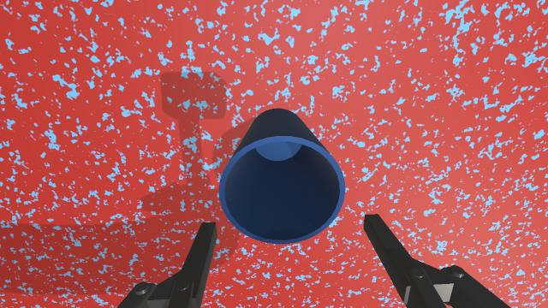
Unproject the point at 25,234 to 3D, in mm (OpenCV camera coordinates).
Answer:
(-242, 79, 274)

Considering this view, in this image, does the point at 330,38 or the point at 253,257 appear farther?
the point at 253,257

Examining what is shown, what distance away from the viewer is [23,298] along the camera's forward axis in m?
0.309

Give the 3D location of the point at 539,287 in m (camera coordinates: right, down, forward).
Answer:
(0.295, 0.148, 0.314)

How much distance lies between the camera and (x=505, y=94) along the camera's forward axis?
0.224 metres

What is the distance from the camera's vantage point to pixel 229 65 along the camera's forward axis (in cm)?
21.2

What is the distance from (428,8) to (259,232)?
192 mm

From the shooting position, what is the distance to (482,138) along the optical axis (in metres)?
0.239

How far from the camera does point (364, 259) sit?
0.962 ft

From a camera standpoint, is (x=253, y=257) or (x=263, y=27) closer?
(x=263, y=27)

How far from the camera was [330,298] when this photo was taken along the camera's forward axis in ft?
1.037

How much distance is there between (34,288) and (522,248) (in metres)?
0.517

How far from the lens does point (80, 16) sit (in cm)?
19.7

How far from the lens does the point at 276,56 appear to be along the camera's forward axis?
0.688ft

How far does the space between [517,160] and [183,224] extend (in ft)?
1.015

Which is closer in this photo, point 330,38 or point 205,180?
point 330,38

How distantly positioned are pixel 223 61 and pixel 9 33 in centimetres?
15.2
